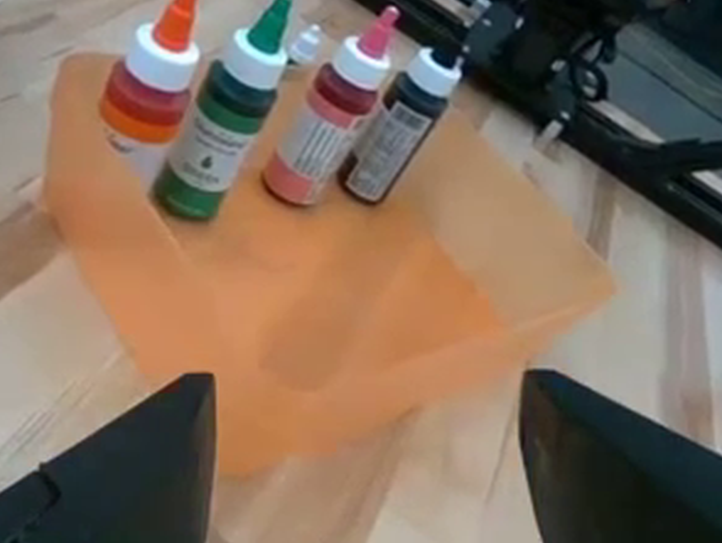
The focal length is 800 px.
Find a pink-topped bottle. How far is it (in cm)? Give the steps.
Pixel: (342, 94)
Endpoints: (284, 200), (392, 8)
Size in pixels = √((392 − 284)² + (200 − 8)²) = 220 px
Actual size ≈ 11.8 cm
Depth = focal length × actual size ÷ size in pixels = 800 × 11.8 ÷ 220 = 42.9 cm
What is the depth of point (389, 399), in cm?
33.9
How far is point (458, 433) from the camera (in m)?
0.39
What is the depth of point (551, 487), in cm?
9.4
